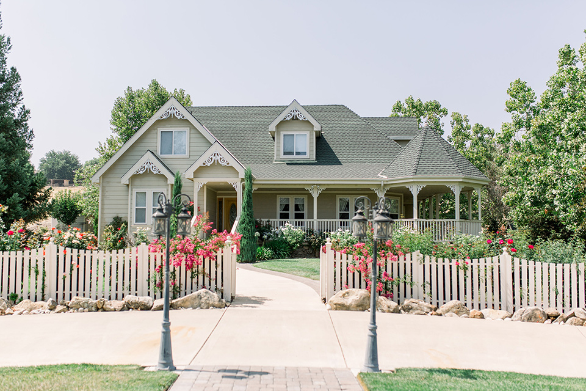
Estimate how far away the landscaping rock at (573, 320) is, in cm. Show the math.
Edges: (566, 320), (584, 322)
Real size ≈ 36.4 cm
Apparent size = √((584 - 566)² + (322 - 320)²) = 18 px
Focal length ≈ 420 px
Depth = focal length · real size / apparent size = 420 · 36.4 / 18 = 849.3 cm
